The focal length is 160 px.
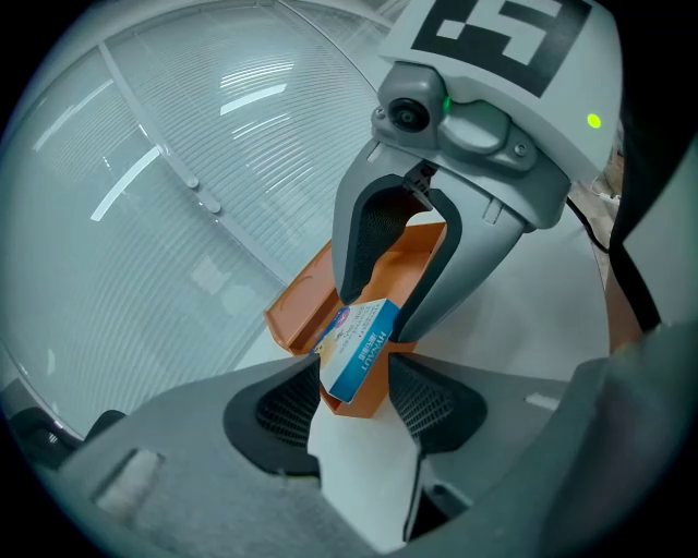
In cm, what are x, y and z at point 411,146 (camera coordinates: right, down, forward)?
(3.9, -8.4, 8.5)

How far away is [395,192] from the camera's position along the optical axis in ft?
0.339

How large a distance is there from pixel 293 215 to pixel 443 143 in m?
0.521

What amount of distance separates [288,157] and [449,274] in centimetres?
63.3

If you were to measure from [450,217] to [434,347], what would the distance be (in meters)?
0.136

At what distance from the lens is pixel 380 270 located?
284 millimetres

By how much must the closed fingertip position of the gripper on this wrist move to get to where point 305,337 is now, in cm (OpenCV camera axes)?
(-6.8, 2.6, 9.6)

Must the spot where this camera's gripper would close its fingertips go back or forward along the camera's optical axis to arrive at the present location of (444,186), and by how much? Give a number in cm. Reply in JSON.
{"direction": "back", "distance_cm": 2.7}

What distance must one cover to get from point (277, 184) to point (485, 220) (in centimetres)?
57.4

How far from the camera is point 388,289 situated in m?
0.246

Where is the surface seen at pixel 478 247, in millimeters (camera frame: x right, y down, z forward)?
(69, -16, 76)

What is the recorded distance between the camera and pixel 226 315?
412 mm

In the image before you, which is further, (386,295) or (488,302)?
(386,295)

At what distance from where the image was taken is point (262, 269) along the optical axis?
0.468 metres

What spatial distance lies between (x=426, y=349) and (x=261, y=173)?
2.015 feet

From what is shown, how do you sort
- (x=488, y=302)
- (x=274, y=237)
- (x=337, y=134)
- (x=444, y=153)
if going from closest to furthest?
(x=444, y=153)
(x=488, y=302)
(x=274, y=237)
(x=337, y=134)

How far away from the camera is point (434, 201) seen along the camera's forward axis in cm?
9.1

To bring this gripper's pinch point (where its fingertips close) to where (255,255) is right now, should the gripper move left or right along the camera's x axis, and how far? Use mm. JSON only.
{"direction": "left", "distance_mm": 282}

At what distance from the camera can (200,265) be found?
36.4cm

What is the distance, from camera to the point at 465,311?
0.542 feet

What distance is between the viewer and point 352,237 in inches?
4.31

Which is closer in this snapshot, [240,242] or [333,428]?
[333,428]

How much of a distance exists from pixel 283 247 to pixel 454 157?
0.511m

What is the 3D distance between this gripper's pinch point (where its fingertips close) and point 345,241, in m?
0.079

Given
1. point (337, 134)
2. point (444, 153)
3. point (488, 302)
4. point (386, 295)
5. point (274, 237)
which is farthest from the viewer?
point (337, 134)

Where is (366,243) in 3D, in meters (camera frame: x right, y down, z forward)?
(0.011, -0.024, 0.115)

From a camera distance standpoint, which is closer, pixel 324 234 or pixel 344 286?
pixel 344 286
